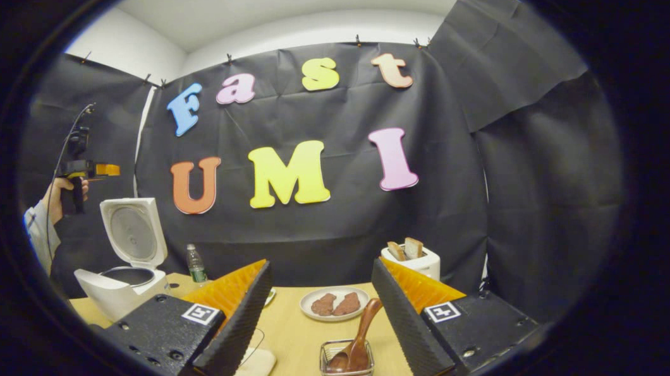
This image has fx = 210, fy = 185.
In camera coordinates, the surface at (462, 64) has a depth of 26.6 in.
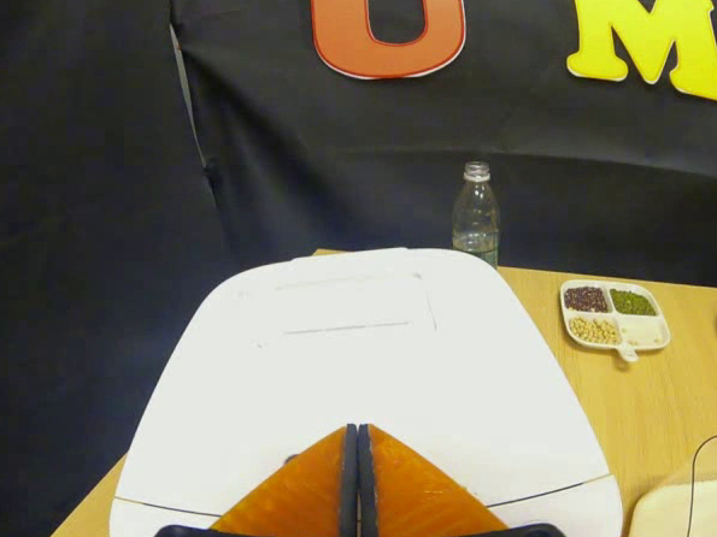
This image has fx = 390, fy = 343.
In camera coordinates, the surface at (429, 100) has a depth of 22.8 in.
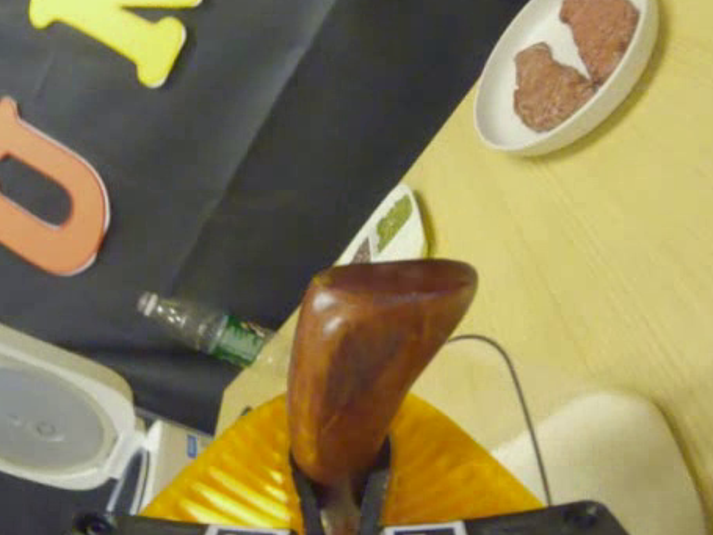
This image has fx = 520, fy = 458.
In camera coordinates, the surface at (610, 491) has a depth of 7.6 in.
